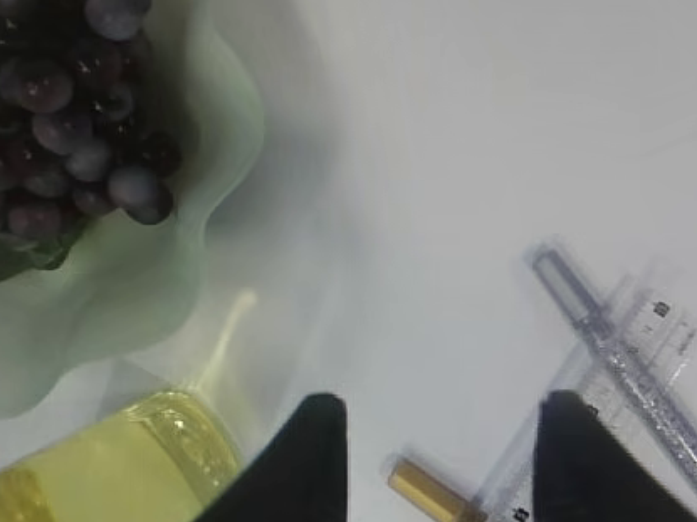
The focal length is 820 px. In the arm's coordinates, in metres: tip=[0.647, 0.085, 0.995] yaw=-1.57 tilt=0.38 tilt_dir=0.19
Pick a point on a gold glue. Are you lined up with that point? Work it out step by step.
Gold glue: at (467, 517)
Spot straight below the gripper: (472, 314)
Error right in the picture ~ -0.001 m
Error up in the picture ~ -0.082 m
Picture right, in the arm's axes = (cos(yaw), sin(yaw)) = (cos(-1.57), sin(-1.57)) = (0.001, -1.000)
Picture up, in the arm's axes = (-sin(yaw), cos(yaw)) = (1.000, 0.001)
Move = error right * picture right + error up * picture up = -0.001 * (0.001, -1.000) + (-0.082) * (1.000, 0.001) = (-0.082, 0.001) m
Target = tip + move = (0.647, 0.085) + (-0.082, 0.001) = (0.565, 0.086) m
Distance to move = sqrt((-0.082)**2 + 0.001**2) = 0.082 m
Lined up (within 0.02 m)? 0.082 >= 0.02, so no
